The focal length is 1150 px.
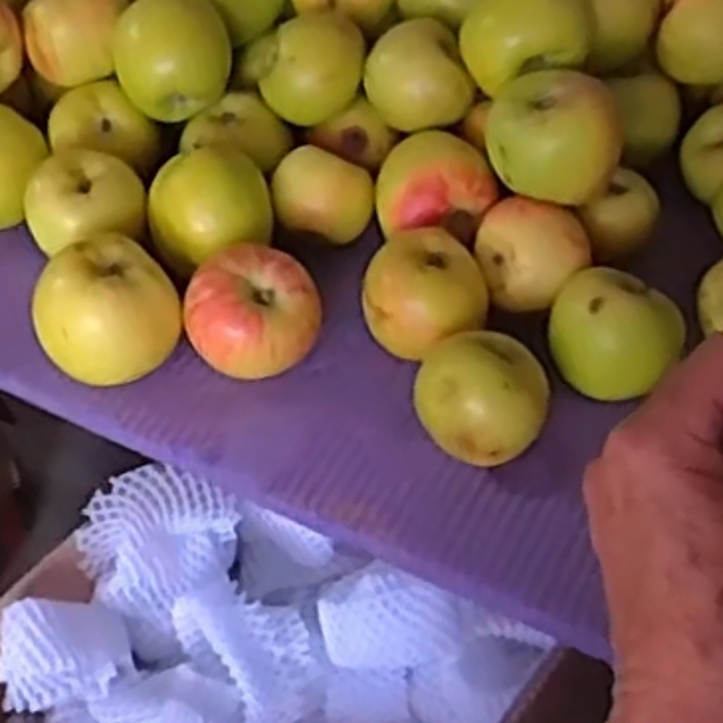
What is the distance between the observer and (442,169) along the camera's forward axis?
60.1 centimetres

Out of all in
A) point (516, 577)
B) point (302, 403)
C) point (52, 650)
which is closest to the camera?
point (516, 577)

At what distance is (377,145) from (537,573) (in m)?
0.267

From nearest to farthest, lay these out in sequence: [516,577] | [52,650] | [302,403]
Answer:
[516,577], [302,403], [52,650]

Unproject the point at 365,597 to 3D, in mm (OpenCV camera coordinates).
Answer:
(2, 145, 709)

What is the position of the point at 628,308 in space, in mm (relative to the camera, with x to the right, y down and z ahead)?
(125, -25, 544)

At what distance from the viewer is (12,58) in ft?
2.091

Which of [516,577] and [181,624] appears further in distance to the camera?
[181,624]

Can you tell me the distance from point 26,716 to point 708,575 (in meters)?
0.535

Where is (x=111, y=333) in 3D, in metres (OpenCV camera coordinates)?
(-0.121, -0.013, 0.548)

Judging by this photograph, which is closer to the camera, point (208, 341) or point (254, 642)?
point (208, 341)

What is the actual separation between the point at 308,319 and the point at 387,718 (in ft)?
1.103

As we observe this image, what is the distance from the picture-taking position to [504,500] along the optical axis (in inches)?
21.03

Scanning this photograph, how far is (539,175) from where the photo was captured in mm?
580

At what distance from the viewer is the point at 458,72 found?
62.0 cm

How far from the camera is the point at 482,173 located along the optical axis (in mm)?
603

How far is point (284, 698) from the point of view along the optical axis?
2.356 feet

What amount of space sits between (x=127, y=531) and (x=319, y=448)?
224 mm

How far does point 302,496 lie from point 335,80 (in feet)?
0.775

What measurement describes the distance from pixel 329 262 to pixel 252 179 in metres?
0.077

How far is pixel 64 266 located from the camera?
0.553 m

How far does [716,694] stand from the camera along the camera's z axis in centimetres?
29.0
